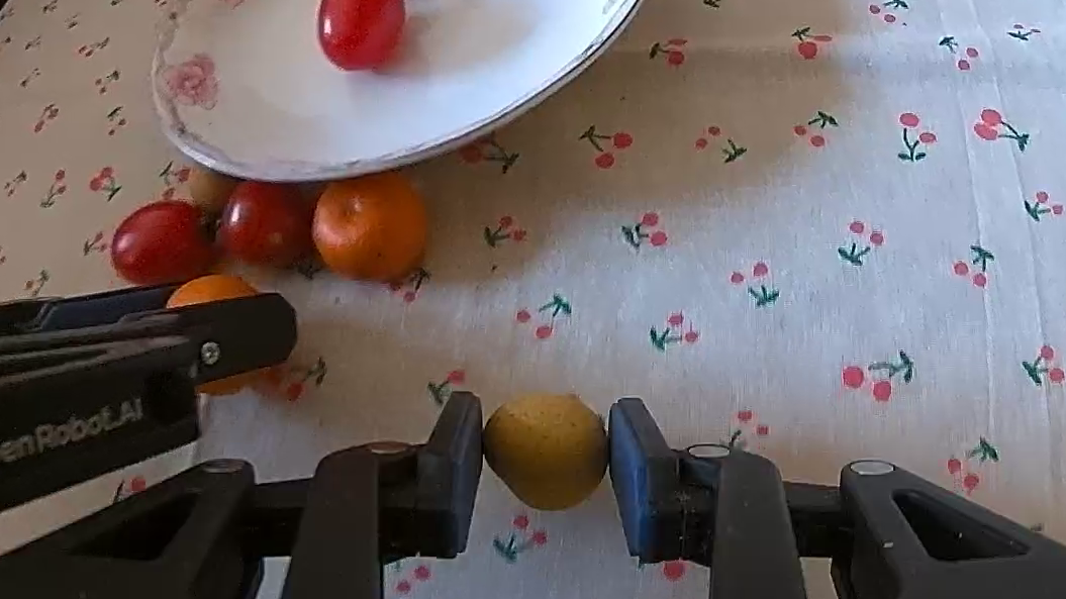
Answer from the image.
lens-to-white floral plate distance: 25.2 cm.
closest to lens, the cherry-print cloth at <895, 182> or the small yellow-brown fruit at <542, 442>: The small yellow-brown fruit.
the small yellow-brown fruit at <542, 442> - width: 2.3 cm.
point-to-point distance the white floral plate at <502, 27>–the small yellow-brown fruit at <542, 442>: 16.3 cm.
